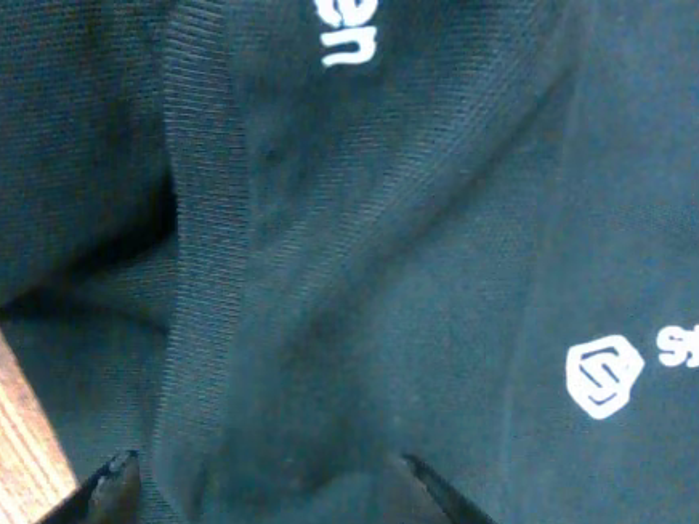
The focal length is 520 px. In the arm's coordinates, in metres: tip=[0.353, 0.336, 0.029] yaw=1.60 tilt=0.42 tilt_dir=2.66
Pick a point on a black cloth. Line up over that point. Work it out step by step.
Black cloth: pixel (242, 289)
Spot straight below the gripper: (245, 417)
Gap right in the picture ≈ -0.006 m
Gap up in the picture ≈ 0.035 m
Picture right, in the arm's axes = (cos(yaw), sin(yaw)) = (cos(1.60), sin(1.60)) = (-0.029, 1.000)
Picture up, in the arm's axes = (-sin(yaw), cos(yaw)) = (-1.000, -0.029)
Move = gap right × picture right + gap up × picture up = -0.006 × (-0.029, 1.000) + 0.035 × (-1.000, -0.029) = (-0.035, -0.007) m
New position = tip + move = (0.353, 0.336) + (-0.035, -0.007) = (0.318, 0.329) m
Length of the move = √((-0.035)² + (-0.007)²) = 0.036 m
Lined up before moving (within 0.02 m)? 0.036 ≥ 0.02, so no
